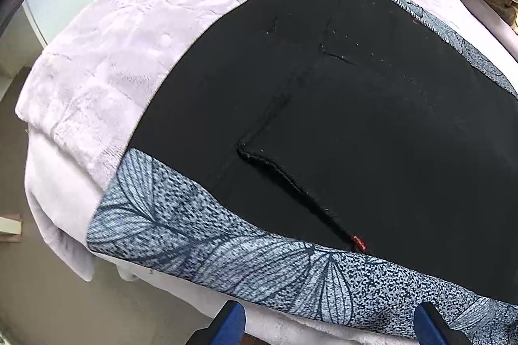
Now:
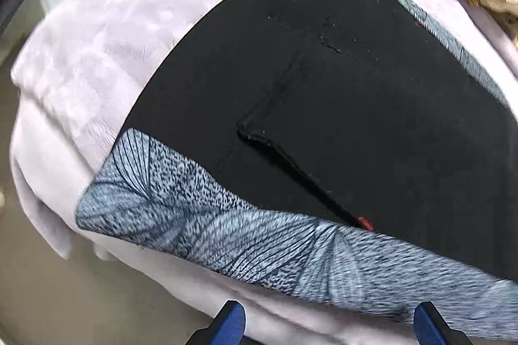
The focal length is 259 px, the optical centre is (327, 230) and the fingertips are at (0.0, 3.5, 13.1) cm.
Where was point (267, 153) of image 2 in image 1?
[266, 171]
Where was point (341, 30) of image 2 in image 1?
[339, 36]
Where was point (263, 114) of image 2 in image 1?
[262, 131]
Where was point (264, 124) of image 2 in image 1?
[262, 142]
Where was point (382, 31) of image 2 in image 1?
[380, 34]
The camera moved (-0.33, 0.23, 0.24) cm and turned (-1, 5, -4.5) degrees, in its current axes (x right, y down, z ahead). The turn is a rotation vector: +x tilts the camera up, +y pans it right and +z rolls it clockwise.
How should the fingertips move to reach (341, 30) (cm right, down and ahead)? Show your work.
Match in image 1: (339, 36)
Lens distortion: too large to triangulate
Depth ~ 14.3 cm
Right of the camera ~ 1.0 cm
Down from the camera ~ -14.2 cm
Offset = (right, down, depth) - fingertips = (1.0, -14.2, 14.3) - (0.0, 3.5, 13.1) = (1.0, -17.7, 1.2) cm
Between the fingers? no
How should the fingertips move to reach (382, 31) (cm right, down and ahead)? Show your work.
Match in image 1: (380, 34)
Lens distortion: too large to triangulate
Depth ~ 16.1 cm
Right of the camera ~ 4.5 cm
Down from the camera ~ -16.2 cm
Offset = (right, down, depth) - fingertips = (4.5, -16.2, 16.1) - (0.0, 3.5, 13.1) = (4.5, -19.7, 3.0) cm
Between the fingers? no
